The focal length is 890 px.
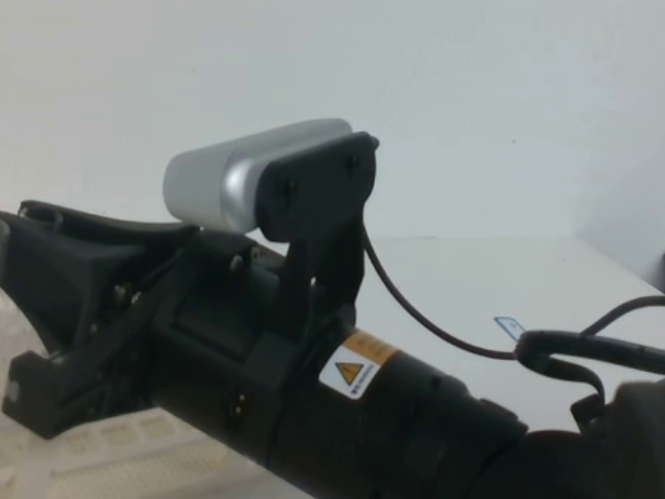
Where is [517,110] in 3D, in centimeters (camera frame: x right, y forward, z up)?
(13.8, 66.6, 10.4)

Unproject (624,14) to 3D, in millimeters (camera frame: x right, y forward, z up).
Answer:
(218, 672, 177)

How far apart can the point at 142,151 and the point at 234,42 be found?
8.5 centimetres

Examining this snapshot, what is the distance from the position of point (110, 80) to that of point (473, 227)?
31.6cm

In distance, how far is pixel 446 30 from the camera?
59.9cm

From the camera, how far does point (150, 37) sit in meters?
0.504

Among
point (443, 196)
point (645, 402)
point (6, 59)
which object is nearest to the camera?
point (645, 402)

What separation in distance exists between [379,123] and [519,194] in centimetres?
15.9

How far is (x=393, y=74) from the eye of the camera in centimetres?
59.6

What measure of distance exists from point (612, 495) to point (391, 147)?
520 mm

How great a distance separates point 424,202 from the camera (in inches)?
26.09

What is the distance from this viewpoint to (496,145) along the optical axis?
26.46 inches

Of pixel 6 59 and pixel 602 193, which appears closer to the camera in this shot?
pixel 6 59

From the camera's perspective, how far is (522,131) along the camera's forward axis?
677mm

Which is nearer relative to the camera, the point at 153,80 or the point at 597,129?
the point at 153,80

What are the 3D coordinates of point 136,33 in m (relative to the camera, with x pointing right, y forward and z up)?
(-0.109, 0.499, 0.121)

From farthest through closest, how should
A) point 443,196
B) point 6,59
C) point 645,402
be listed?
point 443,196, point 6,59, point 645,402

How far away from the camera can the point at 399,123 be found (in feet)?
2.025

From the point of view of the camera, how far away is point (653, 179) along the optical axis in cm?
78.8

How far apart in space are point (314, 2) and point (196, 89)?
0.090m

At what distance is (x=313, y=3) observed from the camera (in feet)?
1.778

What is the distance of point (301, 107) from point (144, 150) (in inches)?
4.13
